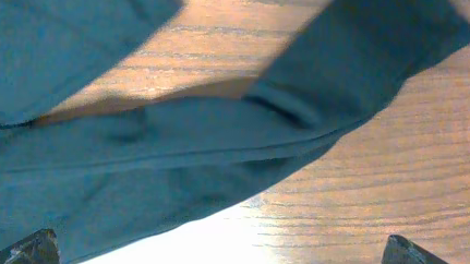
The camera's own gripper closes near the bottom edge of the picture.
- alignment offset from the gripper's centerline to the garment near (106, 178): 3 inches left, 3 inches down
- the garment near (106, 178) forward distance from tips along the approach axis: 6 inches
